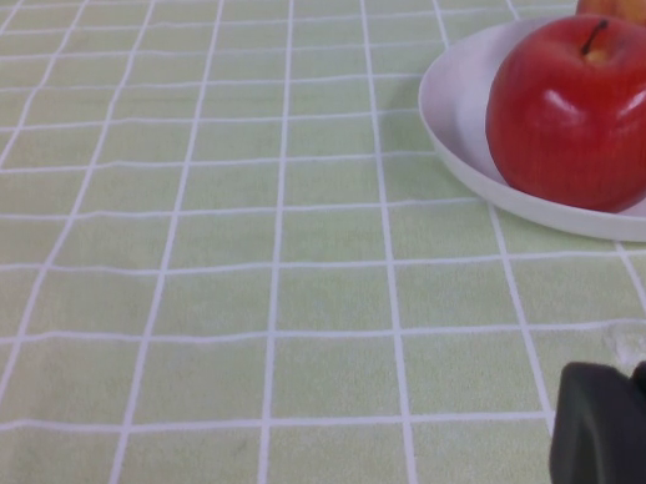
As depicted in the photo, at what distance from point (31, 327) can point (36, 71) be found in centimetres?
22.3

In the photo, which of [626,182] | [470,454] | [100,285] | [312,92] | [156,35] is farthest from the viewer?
[156,35]

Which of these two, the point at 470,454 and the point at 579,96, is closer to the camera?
the point at 470,454

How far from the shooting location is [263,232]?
0.337m

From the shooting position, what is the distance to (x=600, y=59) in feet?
0.957

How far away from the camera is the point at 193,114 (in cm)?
41.8

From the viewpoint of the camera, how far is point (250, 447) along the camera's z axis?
9.93 inches

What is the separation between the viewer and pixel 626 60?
28.7cm

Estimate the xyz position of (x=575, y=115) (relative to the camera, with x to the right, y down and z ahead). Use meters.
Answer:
(0.095, -0.048, 0.285)

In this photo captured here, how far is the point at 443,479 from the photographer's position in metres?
0.239

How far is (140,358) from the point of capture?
0.285 metres

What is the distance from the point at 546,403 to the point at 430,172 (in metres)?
0.140

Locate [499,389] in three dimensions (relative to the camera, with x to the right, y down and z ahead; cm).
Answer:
(6.2, 5.2, 26.4)

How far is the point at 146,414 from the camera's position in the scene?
265mm

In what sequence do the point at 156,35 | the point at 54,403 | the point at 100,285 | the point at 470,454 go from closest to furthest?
the point at 470,454
the point at 54,403
the point at 100,285
the point at 156,35

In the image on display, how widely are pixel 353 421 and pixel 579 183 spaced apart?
0.129 metres

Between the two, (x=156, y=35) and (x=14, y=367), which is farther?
(x=156, y=35)

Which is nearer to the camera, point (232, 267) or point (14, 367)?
point (14, 367)

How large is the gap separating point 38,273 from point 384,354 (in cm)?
15.4

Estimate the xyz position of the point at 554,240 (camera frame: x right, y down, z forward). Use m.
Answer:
(0.099, -0.001, 0.321)

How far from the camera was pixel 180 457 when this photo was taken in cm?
25.1

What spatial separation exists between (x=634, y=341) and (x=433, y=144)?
14.7cm
